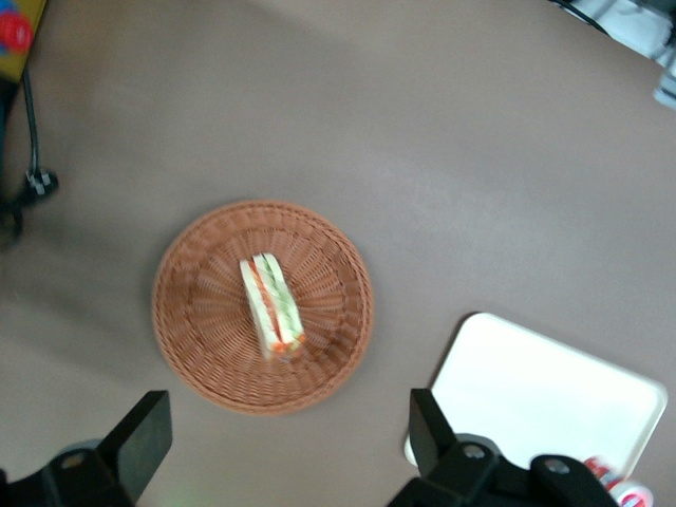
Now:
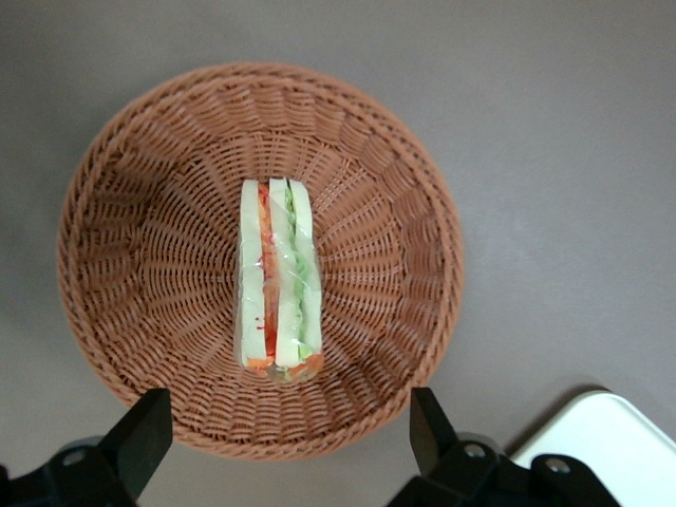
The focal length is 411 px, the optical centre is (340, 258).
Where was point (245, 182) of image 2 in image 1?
[240, 262]
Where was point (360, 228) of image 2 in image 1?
[309, 267]
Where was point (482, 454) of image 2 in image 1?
on the gripper
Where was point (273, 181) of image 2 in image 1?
[255, 257]
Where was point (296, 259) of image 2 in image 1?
[279, 294]
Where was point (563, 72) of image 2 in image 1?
[388, 153]
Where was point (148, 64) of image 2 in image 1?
[170, 217]
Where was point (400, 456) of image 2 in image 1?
[378, 390]
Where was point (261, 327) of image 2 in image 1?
[272, 330]
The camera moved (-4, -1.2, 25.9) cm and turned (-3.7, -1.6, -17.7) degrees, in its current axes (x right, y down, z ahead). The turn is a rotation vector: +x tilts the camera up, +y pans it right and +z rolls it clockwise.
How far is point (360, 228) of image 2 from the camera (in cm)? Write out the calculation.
Match in image 1: (309, 267)
Lens distortion: small
With the camera's turn undone = (309, 267) rotated by (3.7, 1.6, 17.7) degrees = (323, 233)
Disparity in x = 323 - 360 = -37 px
Pixels from centre = 323 - 340 = -17 px
Depth = (focal length * move right - pixels from centre * move ahead) / disparity = (411 * (-4) - (-17) * 25.9) / (-37) = (-1644 - (-440.3)) / (-37) = -1203.7 / (-37) = 32.5 cm
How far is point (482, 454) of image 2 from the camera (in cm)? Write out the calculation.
Match in image 1: it moves with the camera, so can't triangulate
Estimated depth: about 10.3 cm
